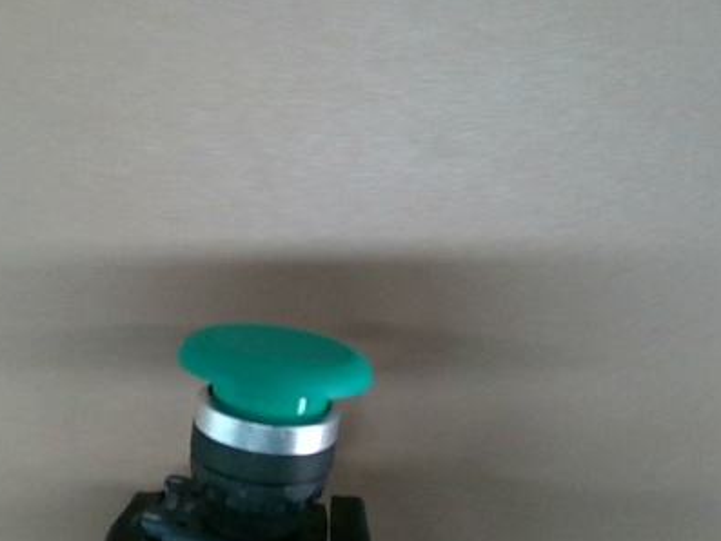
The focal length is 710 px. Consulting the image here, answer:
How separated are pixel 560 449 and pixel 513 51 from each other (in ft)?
0.321

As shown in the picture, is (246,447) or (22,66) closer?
(246,447)

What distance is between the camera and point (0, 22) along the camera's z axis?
0.171m

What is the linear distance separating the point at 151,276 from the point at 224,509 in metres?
0.068

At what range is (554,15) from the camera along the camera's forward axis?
0.171 m

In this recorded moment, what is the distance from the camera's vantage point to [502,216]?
0.175 m

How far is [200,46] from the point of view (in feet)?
0.564

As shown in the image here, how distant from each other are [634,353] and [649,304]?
0.012m

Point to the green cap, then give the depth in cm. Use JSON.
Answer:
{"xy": [276, 362], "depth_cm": 13.6}

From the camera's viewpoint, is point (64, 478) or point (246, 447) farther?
point (64, 478)

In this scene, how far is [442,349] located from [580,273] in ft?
0.125

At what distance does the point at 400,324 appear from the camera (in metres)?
0.177

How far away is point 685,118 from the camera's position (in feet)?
0.567

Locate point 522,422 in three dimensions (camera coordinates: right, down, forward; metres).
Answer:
(0.040, 0.038, 0.179)

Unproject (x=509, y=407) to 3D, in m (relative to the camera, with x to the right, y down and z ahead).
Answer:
(0.037, 0.034, 0.178)

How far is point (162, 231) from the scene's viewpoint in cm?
17.6

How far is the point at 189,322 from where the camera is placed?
0.177 meters
